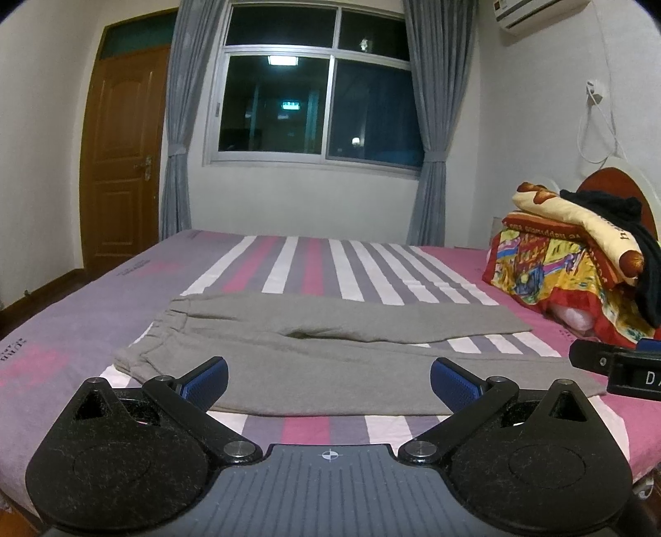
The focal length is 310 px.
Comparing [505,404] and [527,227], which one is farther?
[527,227]

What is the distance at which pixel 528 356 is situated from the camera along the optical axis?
0.532m

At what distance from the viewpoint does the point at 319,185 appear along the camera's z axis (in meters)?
2.122

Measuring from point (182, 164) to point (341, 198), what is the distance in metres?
1.172

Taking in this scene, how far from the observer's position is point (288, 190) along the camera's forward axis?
2103 mm

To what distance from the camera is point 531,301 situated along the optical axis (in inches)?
32.51

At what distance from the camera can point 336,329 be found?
0.578 meters

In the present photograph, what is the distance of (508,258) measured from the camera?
3.279 ft

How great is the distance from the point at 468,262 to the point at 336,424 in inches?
46.31

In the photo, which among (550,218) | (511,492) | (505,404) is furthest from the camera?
(550,218)

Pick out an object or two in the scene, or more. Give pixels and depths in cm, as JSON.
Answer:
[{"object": "grey pants", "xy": [314, 355], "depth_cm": 49.9}, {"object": "striped bed sheet", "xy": [339, 268], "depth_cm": 101.0}]

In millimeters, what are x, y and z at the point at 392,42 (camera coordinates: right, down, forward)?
(459, -1956, 1846)

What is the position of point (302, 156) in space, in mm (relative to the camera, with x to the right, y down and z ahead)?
(-237, -940, 2071)

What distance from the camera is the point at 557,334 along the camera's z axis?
651 millimetres

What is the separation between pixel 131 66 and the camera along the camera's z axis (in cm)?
153.9

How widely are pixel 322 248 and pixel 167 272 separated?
667 mm

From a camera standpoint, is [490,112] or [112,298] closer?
[112,298]

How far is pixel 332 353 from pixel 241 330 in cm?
17.5
